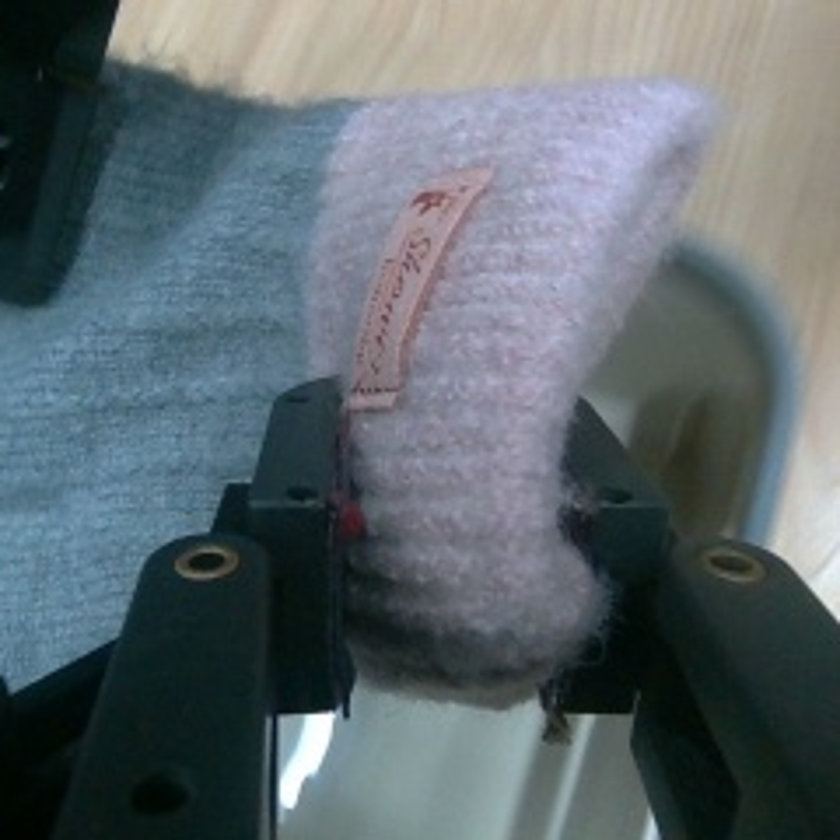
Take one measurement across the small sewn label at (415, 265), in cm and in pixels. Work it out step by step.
True span ≈ 3.2 cm
Edges: (354, 411), (455, 172)
Span in the image = sqrt((455 - 354)^2 + (411 - 172)^2) = 259 px
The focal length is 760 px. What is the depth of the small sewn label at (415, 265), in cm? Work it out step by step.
Distance from the camera = focal length * true span / span in the image = 760 * 3.2 / 259 = 9.4 cm
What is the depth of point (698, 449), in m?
0.219
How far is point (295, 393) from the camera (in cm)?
10.0
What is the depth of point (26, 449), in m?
0.137
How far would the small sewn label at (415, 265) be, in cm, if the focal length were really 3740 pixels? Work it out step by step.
Distance from the camera = focal length * true span / span in the image = 3740 * 3.2 / 259 = 46.2 cm
